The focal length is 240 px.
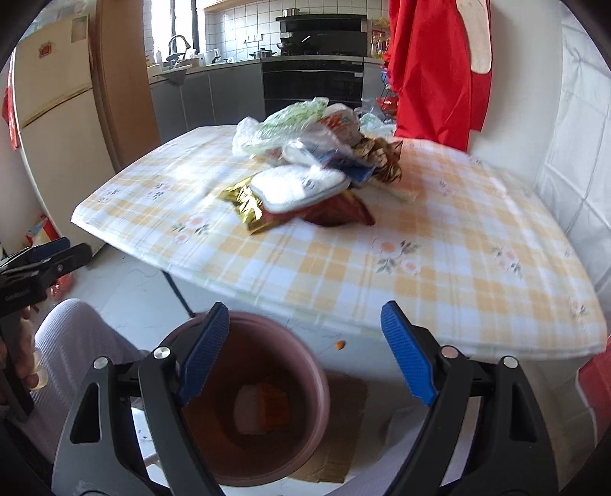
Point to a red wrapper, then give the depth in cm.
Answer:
(336, 214), 28.9 cm

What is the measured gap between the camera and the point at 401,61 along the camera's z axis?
450mm

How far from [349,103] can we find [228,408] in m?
2.127

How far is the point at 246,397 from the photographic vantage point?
16.27 inches

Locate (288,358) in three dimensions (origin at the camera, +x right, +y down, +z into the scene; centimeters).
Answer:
(-2.8, 18.5, 34.9)

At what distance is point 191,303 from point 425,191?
0.818 m

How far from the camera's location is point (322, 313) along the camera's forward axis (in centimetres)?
21.6

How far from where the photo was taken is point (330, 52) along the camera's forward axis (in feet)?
5.651

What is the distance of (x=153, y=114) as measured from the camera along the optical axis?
1.024 meters

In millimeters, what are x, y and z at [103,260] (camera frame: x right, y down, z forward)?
(-1099, 85, 923)

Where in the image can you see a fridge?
(50, 95)

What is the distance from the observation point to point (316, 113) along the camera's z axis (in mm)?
318

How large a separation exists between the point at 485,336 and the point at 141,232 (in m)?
0.481

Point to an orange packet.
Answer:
[273,406]

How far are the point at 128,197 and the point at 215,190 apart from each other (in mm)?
223

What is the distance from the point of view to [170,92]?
116.6cm

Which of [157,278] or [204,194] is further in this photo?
[157,278]

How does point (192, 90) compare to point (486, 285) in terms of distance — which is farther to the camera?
point (192, 90)

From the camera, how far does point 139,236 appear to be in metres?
0.301

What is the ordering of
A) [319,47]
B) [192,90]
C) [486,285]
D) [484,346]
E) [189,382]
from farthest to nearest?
1. [319,47]
2. [192,90]
3. [486,285]
4. [484,346]
5. [189,382]
